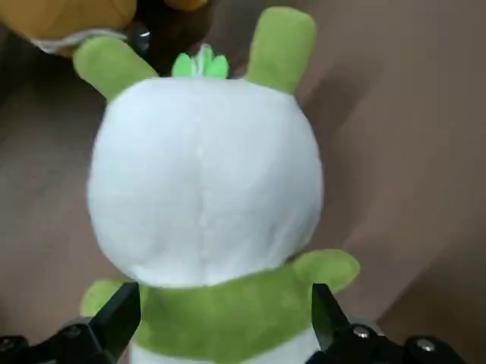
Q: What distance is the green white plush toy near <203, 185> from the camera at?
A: about 133 mm
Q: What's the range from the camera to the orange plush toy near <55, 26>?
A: about 170 mm
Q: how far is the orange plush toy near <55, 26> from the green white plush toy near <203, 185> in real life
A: about 135 mm
